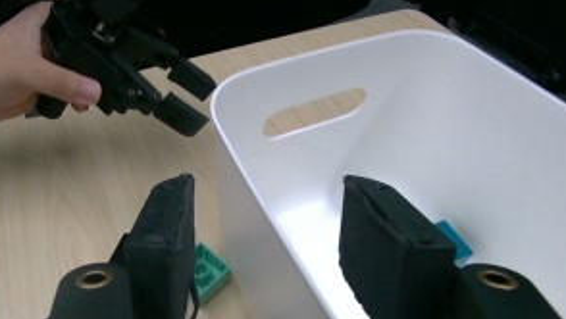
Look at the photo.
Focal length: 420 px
which is deeper pixel (324, 318) or pixel (52, 281)
=> Pixel (52, 281) is the farther one.
which is deeper pixel (293, 269) or pixel (501, 118)
=> Pixel (501, 118) is the farther one.
which is deeper pixel (247, 239) or pixel (464, 14)
=> Pixel (464, 14) is the farther one.
How far into the scene is pixel (332, 248), counting from the camera? Round it.
=> About 13 inches from the camera.
